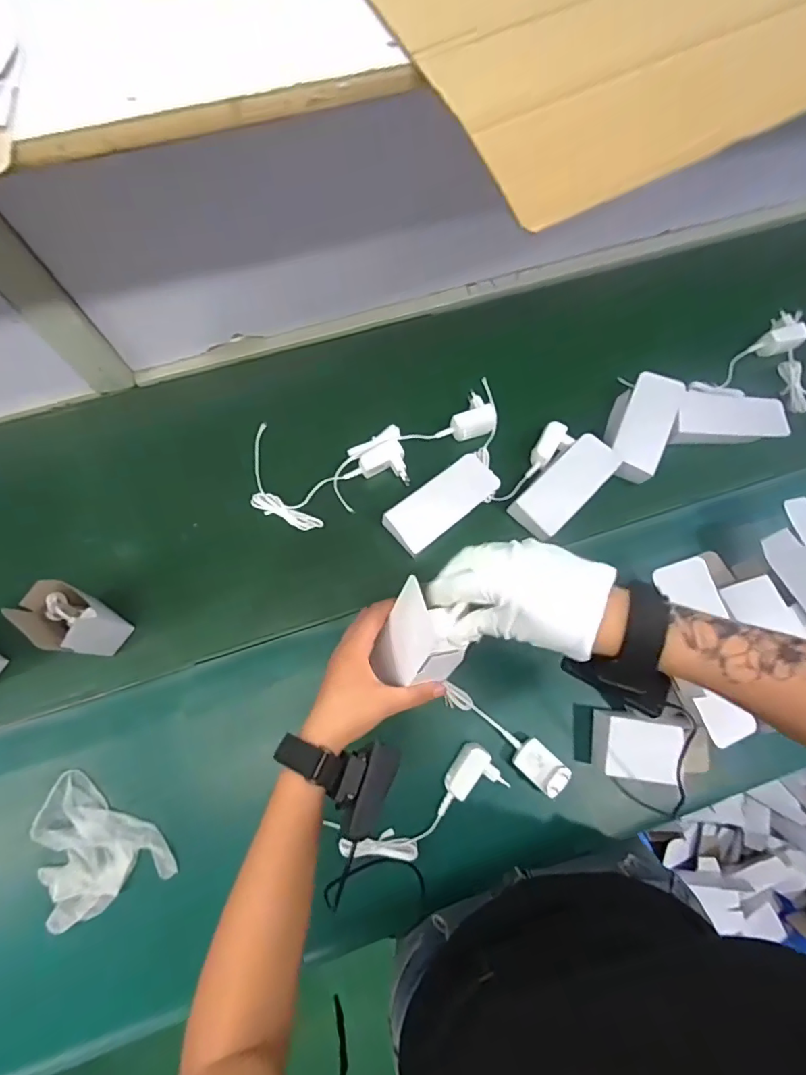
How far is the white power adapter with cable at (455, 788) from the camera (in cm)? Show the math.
Opposite edges: (347, 858), (489, 752)
True size ≈ 20.1 cm
Size in pixels = √((489 - 347)² + (858 - 752)²) = 177 px
Focal length ≈ 510 px
Distance from the camera = focal length · true size / size in pixels = 510 · 20.1 / 177 = 57.9 cm
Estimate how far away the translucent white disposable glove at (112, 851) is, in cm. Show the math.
Opposite edges: (45, 925), (175, 857)
True size ≈ 16.2 cm
Size in pixels = √((175 - 45)² + (925 - 857)²) = 147 px
Distance from the camera = focal length · true size / size in pixels = 510 · 16.2 / 147 = 56.2 cm
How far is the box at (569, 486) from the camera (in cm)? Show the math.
Opposite edges: (607, 445), (525, 529)
True size ≈ 15.4 cm
Size in pixels = √((607 - 525)² + (529 - 445)²) = 117 px
Distance from the camera = focal length · true size / size in pixels = 510 · 15.4 / 117 = 67.1 cm
